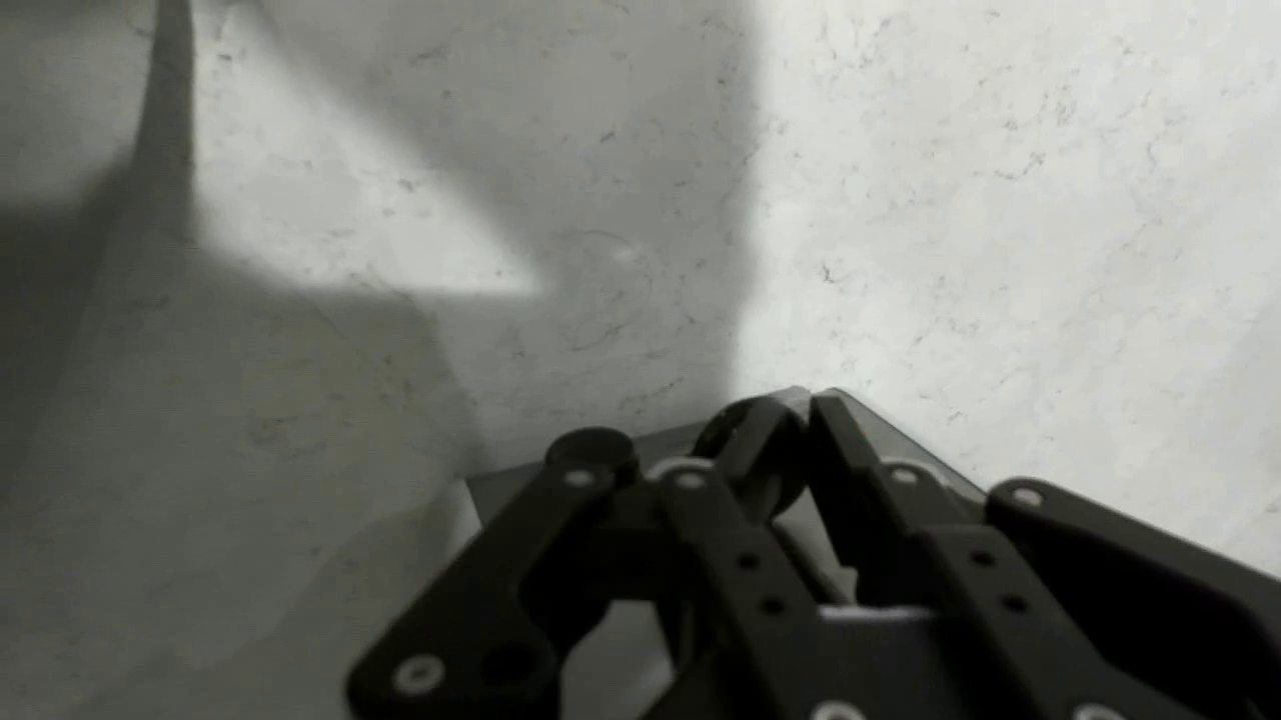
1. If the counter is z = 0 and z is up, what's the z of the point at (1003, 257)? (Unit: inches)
0.0
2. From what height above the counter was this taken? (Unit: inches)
8.1
